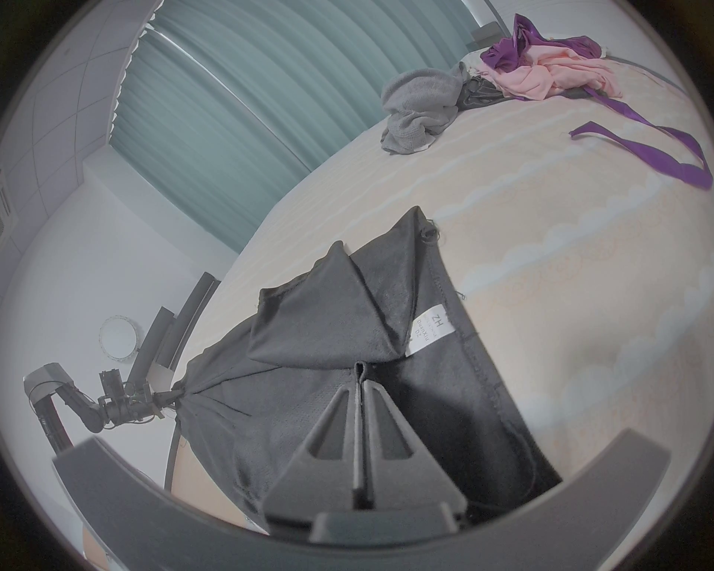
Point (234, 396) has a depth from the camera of 19.1 centimeters.
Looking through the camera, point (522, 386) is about 6.1 centimeters away.
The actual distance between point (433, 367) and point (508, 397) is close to 4.0 centimeters.
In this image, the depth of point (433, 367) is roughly 9.3 centimeters.
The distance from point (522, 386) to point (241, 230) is 262.5 centimeters.
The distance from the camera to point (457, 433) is 6.5 centimeters.
